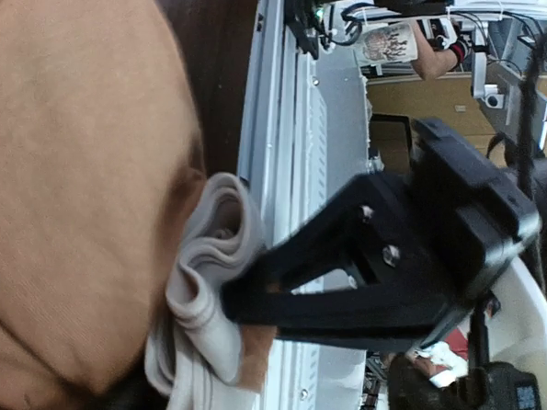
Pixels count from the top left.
Give the depth of point (269,311) relative to the camera. Report lengths in cm.
Answer: 9.7 cm
which is deeper point (265,68) or point (406,95)
Answer: point (406,95)
Camera-wise, point (322,310) or point (299,165), which is closer?
Answer: point (322,310)
Is point (358,313) farther from the camera than point (259,107)?
Answer: nope
